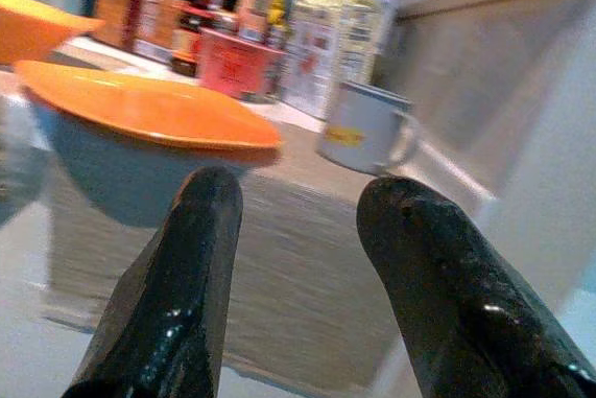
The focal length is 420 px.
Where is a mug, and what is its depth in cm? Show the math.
Location: (366, 116)
Edges: (359, 170), (386, 91)
Span in pixels = √((386 − 359)² + (170 − 91)²) = 83 px
True span ≈ 7.9 cm
Depth = focal length × true span / span in pixels = 420 × 7.9 / 83 = 40.0 cm
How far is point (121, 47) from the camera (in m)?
0.744
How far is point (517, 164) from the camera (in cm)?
31.3
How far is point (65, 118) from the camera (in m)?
0.320
